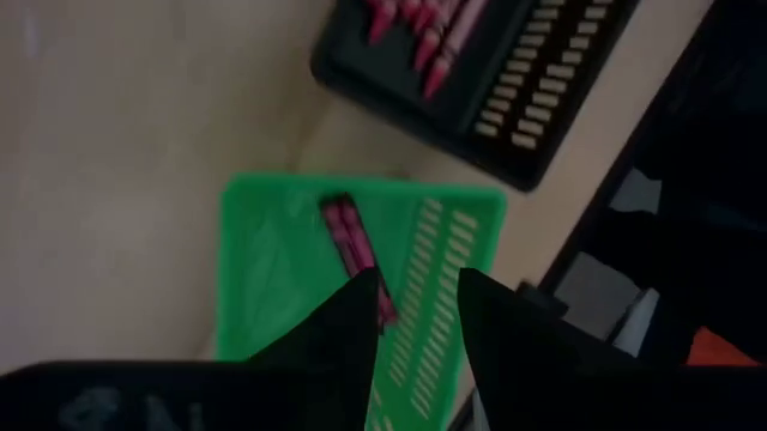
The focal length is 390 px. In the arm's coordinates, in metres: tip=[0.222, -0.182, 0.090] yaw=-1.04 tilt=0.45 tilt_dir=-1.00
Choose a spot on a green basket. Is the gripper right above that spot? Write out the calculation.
Green basket: pixel (282, 240)
Going straight down, the gripper lands at: (324, 202)
Gap right in the image ≈ -0.020 m
Gap up in the image ≈ -0.018 m
Image right, in the arm's axes = (cos(yaw), sin(yaw)) = (cos(-1.04), sin(-1.04)) = (0.506, -0.862)
Image up, in the arm's axes = (-sin(yaw), cos(yaw)) = (0.862, 0.506)
Move = gap right × image right + gap up × image up = -0.020 × (0.506, -0.862) + (-0.018) × (0.862, 0.506) = (-0.026, 0.008) m
New position = tip + move = (0.222, -0.182) + (-0.026, 0.008) = (0.196, -0.174) m
Length of the move = √((-0.026)² + 0.008²) = 0.027 m
Lined up (within 0.02 m)? 0.027 ≥ 0.02, so no
